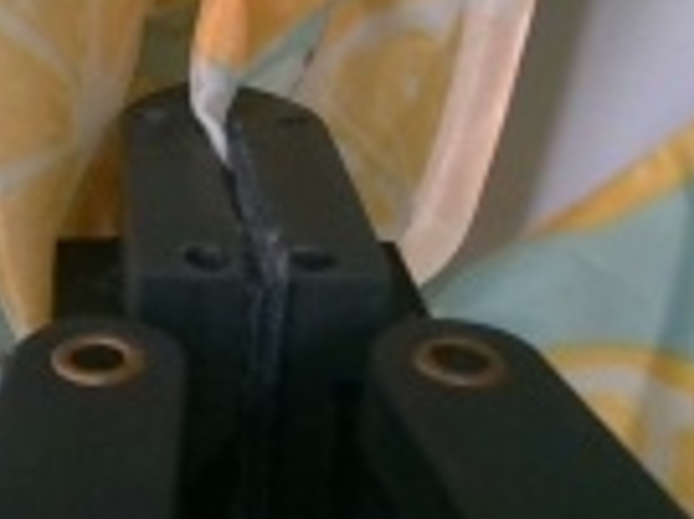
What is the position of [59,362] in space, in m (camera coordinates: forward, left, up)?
(0.073, 0.019, -0.007)

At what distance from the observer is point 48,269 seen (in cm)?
9.4

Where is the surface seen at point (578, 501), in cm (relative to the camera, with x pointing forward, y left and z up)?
(6.5, -1.2, -1.3)

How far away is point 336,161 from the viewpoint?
9.6 centimetres

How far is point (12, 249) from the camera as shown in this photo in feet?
0.30

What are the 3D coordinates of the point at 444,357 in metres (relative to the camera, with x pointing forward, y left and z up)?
(0.079, -0.006, -0.006)

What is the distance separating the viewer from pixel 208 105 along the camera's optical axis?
0.10m

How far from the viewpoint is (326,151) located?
0.10 metres

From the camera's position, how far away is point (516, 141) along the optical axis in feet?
0.50

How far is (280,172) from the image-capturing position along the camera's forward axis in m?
0.09

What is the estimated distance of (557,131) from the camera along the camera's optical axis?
0.496 ft

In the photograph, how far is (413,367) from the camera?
0.249ft
